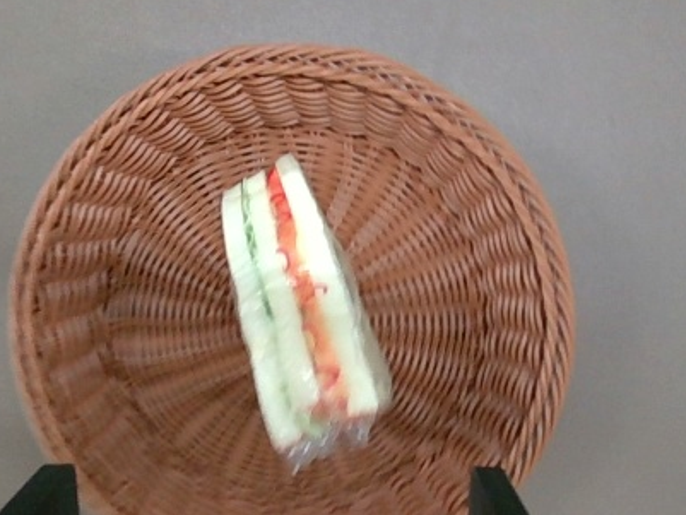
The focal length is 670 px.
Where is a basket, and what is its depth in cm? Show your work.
Position in the image: (118, 187)
Edge pixels: (100, 513), (483, 120)
Size in the image = √((483 - 100)² + (513 - 120)²) = 549 px
Real size ≈ 28.8 cm
Distance from the camera = focal length × real size / size in the image = 670 × 28.8 / 549 = 35.1 cm
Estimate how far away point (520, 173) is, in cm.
32.7
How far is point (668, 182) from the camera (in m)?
0.385
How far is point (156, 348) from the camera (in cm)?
38.8
